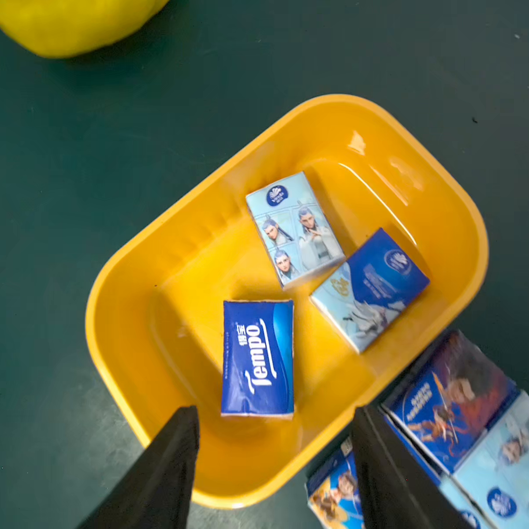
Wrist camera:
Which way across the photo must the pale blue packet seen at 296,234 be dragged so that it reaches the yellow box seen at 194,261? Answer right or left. Left.
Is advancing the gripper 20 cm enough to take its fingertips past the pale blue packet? Yes.
